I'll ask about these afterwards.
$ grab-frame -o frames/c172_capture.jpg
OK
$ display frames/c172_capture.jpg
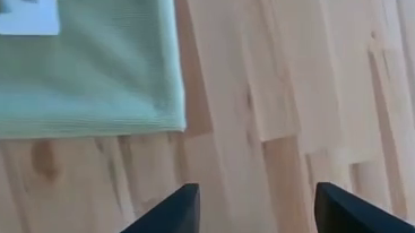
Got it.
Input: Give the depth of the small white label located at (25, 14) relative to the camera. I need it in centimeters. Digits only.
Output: 30.7
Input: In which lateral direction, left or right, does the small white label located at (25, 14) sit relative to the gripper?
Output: left
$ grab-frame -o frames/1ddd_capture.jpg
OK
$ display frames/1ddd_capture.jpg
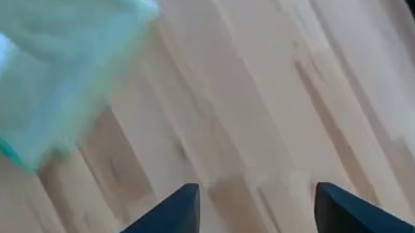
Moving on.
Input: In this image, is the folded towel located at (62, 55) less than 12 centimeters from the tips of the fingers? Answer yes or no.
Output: No.
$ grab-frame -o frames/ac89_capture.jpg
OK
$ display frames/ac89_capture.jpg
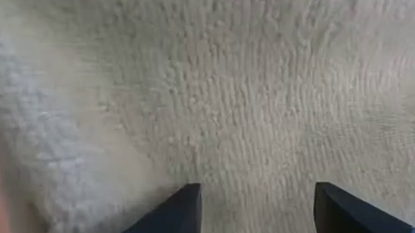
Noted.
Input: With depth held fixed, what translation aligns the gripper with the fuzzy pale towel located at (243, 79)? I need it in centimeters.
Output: left by 0.4, up by 3.0
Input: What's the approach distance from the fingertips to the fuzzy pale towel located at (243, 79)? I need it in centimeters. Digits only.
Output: 2.8
